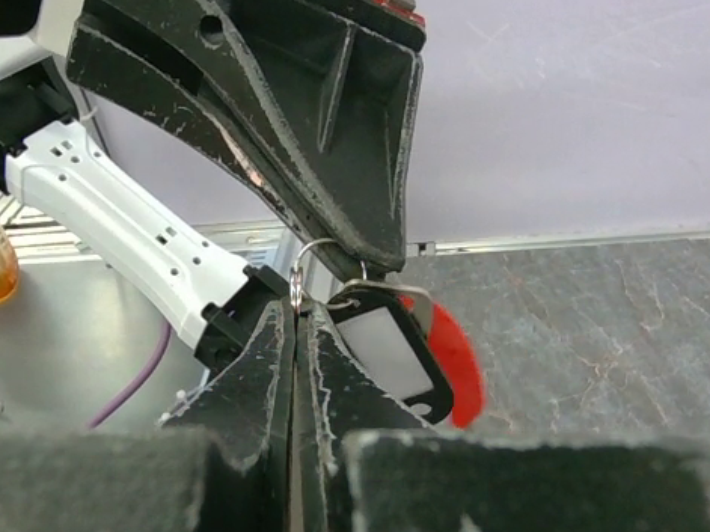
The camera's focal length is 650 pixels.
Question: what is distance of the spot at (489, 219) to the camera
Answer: 78 cm.

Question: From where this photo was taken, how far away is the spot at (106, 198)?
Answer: 46 cm.

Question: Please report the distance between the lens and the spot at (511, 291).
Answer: 65 cm.

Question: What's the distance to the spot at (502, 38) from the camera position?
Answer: 65 cm.

